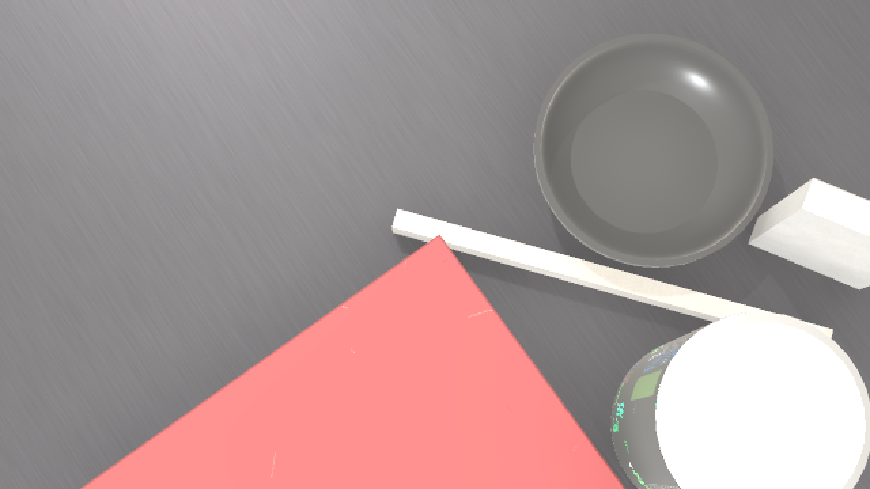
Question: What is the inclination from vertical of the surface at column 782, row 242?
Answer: 0 deg.

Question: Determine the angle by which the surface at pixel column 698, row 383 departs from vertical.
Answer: 90 deg.

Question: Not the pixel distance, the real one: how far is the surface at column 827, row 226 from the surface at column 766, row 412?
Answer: 4 inches.

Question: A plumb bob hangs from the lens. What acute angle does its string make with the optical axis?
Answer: 10 deg.

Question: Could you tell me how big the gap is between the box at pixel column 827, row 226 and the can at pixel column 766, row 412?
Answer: 2 inches.

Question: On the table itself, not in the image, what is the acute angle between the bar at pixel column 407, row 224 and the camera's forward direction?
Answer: 76 deg.

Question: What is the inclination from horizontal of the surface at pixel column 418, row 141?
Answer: 0 deg.

